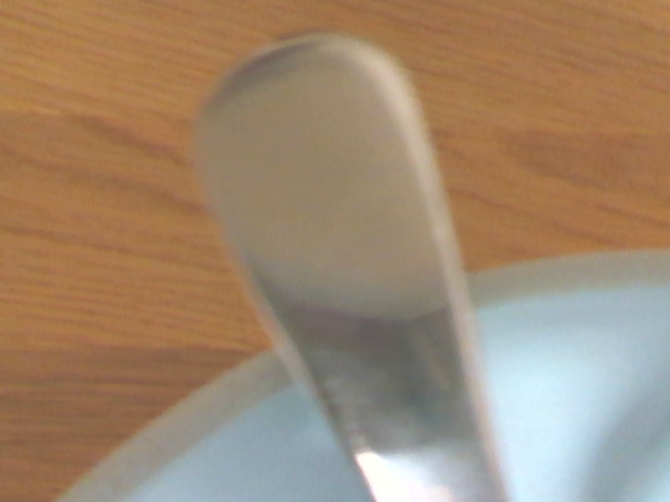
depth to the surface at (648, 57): 0.233 metres
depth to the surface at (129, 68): 0.231 metres
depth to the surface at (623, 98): 0.230 metres
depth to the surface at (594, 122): 0.228 metres
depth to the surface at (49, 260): 0.220 metres
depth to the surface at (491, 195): 0.223 metres
